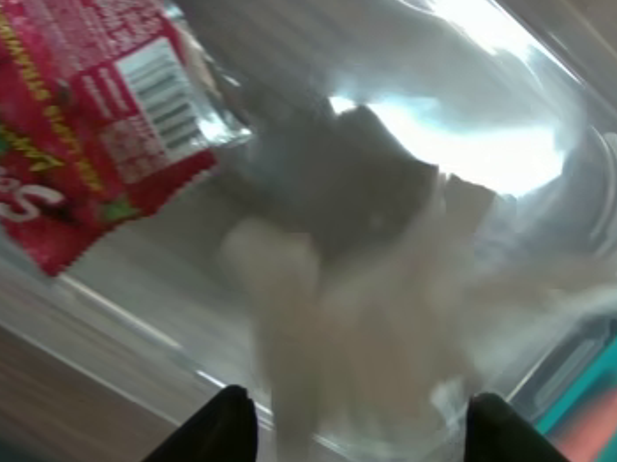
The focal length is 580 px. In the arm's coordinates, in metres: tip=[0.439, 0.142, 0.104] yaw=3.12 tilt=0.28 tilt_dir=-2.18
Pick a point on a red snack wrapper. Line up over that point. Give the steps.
Red snack wrapper: pixel (73, 103)
Spot straight below the gripper: (311, 242)
Gap right in the image ~ -0.067 m
Gap up in the image ~ 0.049 m
Image right, in the arm's axes = (cos(yaw), sin(yaw)) = (cos(3.12), sin(3.12)) = (-1.000, 0.022)
Image up, in the arm's axes = (-sin(yaw), cos(yaw)) = (-0.022, -1.000)
Move = gap right * image right + gap up * image up = -0.067 * (-1.000, 0.022) + 0.049 * (-0.022, -1.000) = (0.066, -0.050) m
Goal = tip + move = (0.439, 0.142) + (0.066, -0.050) = (0.505, 0.092) m
Length of the move = sqrt(0.066**2 + (-0.050)**2) = 0.083 m
Lined up already (within 0.02 m)? 0.083 >= 0.02, so no
